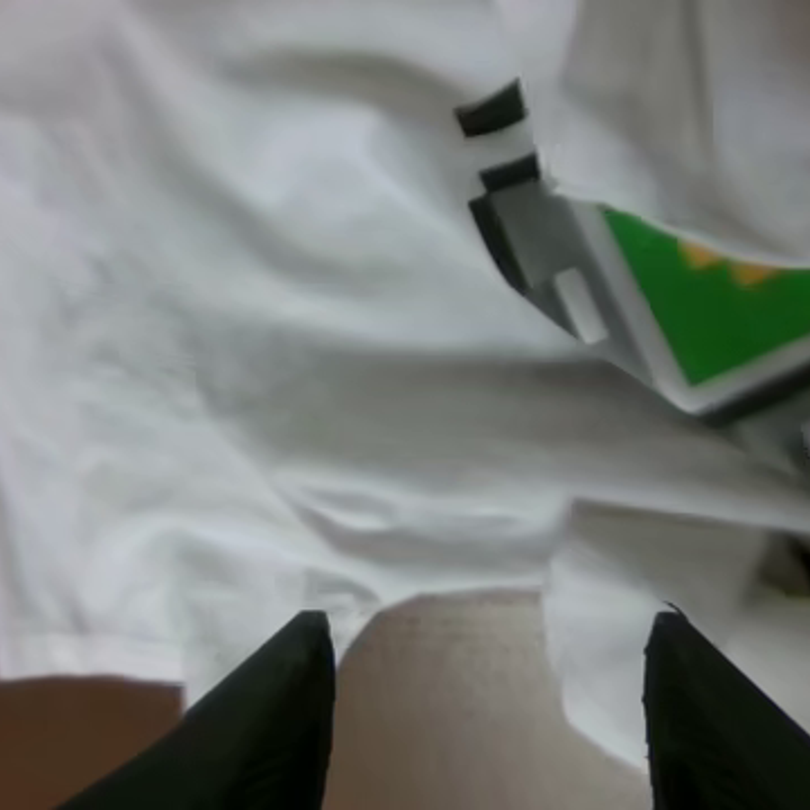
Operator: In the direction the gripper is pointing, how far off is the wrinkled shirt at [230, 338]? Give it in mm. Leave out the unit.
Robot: 137
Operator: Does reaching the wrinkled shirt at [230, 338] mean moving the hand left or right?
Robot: left
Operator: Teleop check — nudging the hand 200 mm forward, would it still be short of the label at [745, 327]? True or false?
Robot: False
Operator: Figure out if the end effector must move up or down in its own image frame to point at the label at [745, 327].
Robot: up
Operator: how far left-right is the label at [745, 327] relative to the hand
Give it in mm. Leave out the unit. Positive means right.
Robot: 60
